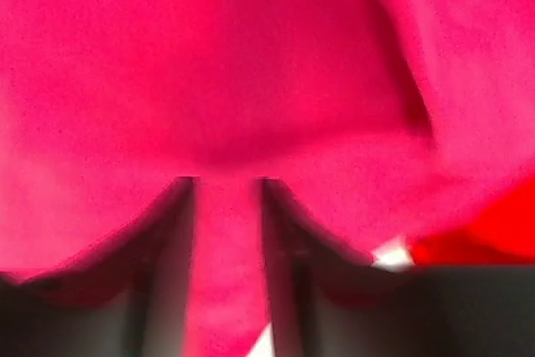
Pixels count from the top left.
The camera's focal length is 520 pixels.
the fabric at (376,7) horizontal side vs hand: right
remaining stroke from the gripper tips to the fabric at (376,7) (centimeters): 3.2
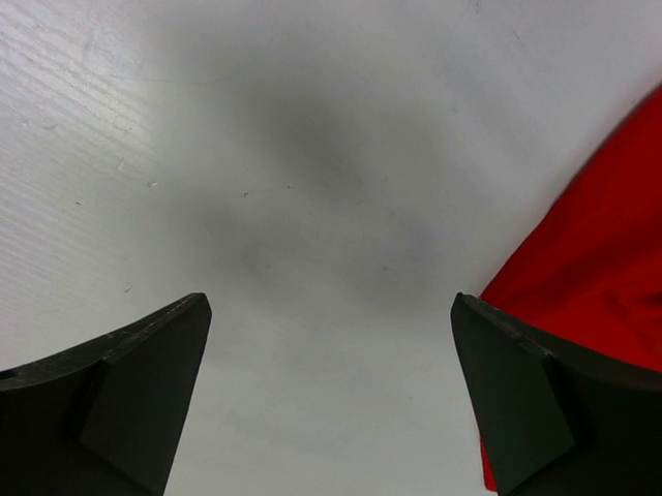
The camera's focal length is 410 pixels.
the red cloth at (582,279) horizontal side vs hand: right
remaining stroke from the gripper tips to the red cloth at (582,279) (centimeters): 3.0
